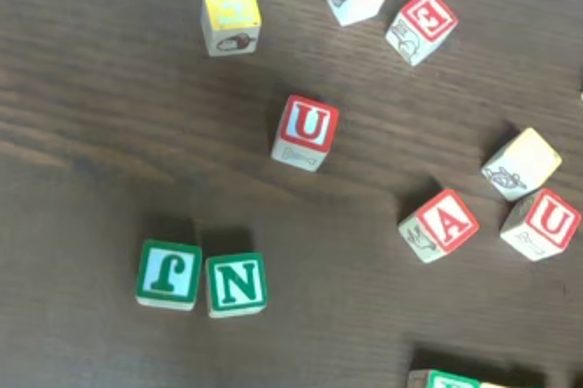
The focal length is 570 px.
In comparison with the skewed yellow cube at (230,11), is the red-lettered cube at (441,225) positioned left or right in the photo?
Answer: right
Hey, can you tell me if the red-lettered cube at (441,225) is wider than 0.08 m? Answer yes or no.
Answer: No.
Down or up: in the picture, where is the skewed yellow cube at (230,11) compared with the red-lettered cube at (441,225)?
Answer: up
